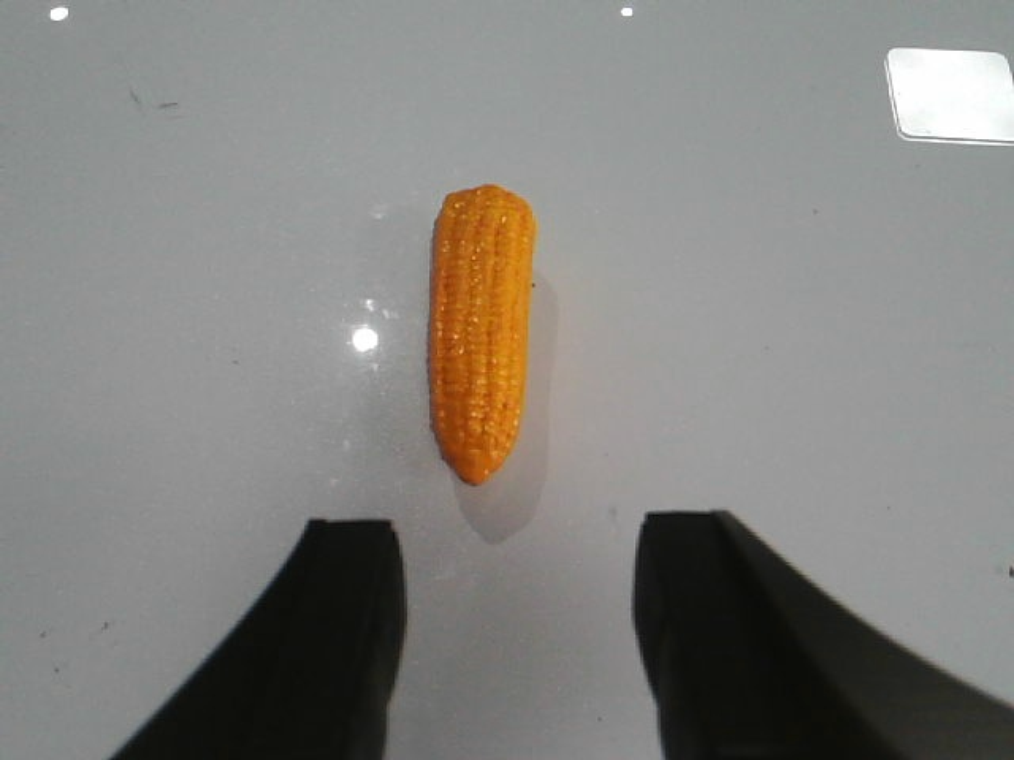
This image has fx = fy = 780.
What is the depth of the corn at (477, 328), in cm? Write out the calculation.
Real span: about 13.2 cm
Endpoints: (466, 481), (488, 186)
Span in pixels = sqrt((488 - 466)^2 + (481 - 186)^2) = 296 px
Distance = focal length * real span / span in pixels = 780 * 13.2 / 296 = 34.8 cm
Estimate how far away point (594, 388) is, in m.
0.346
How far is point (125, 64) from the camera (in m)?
0.455
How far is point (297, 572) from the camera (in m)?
0.097
